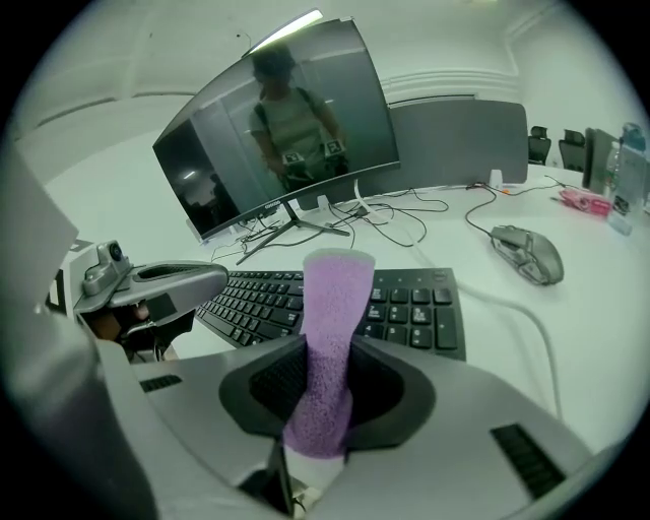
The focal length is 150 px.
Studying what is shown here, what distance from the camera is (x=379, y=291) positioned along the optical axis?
0.14m

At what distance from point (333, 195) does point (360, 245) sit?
316 mm

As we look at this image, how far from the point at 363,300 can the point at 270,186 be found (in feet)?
1.14

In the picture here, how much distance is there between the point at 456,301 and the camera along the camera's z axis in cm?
10.6

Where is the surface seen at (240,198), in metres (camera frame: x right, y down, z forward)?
(-0.231, -0.160, 0.352)

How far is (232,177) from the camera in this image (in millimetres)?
317

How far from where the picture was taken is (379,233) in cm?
28.9

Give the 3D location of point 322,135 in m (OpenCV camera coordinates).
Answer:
(-0.013, -0.252, 0.261)

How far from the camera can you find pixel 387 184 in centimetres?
43.0

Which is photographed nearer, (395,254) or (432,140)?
(395,254)

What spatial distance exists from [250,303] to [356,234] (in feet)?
0.77

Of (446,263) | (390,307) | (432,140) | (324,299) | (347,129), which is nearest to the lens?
(324,299)

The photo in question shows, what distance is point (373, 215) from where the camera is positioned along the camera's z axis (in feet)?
1.18

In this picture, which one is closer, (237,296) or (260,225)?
(237,296)

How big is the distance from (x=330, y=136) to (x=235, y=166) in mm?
234

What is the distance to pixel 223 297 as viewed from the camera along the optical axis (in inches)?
9.36

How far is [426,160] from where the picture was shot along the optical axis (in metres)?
0.34

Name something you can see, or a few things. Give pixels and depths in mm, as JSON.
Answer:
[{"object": "keyboard", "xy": [415, 306], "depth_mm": 116}, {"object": "cloth", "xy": [336, 289], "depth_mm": 100}]
